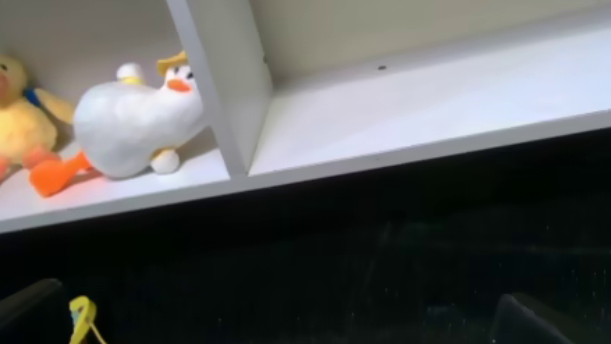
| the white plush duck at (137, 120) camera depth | 34.0 centimeters |
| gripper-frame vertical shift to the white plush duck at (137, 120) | 6.6 centimeters down |
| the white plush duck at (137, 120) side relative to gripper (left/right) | Left |
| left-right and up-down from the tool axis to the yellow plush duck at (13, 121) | 26.7 centimeters to the left / 10.4 centimeters down |
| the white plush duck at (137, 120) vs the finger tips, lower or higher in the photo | Higher |
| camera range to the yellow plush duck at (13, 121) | 43.1 centimeters |
